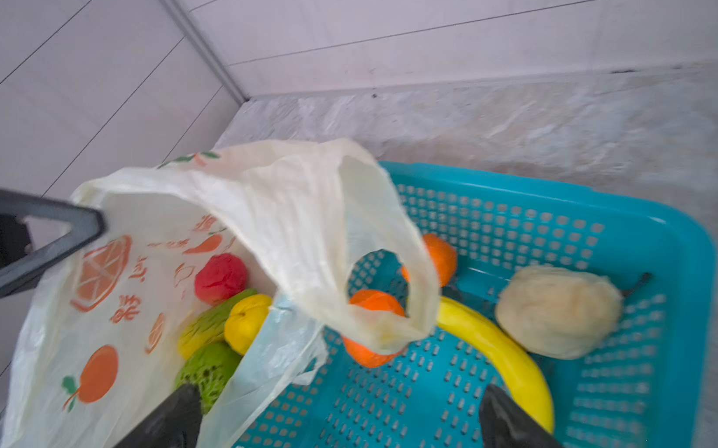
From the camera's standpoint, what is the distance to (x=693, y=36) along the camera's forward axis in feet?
1.155

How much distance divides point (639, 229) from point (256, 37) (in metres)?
0.683

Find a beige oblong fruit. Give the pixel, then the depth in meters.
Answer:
[557, 311], 0.221 meters

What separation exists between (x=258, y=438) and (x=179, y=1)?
0.787 meters

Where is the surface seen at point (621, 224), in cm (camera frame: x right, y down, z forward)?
(18.0, 0.0, 21.4)

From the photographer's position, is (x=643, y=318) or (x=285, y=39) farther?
(x=285, y=39)

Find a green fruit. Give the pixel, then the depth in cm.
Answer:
(207, 370), 31.3 cm

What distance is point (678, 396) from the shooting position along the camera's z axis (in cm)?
15.4

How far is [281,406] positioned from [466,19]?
506 millimetres

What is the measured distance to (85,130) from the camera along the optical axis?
0.550 m

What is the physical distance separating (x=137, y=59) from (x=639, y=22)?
822mm

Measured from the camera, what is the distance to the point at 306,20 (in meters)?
0.533

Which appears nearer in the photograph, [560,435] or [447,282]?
[560,435]

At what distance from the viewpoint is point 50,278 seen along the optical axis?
0.182 m

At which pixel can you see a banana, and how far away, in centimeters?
[503, 351], 24.9 centimeters

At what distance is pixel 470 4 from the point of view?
0.405m

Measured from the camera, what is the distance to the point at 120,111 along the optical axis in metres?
0.589

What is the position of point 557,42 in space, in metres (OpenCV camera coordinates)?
(0.256, -0.220, 0.402)

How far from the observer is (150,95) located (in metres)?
0.628

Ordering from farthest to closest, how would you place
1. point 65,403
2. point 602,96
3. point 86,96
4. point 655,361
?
point 86,96 > point 602,96 > point 65,403 > point 655,361
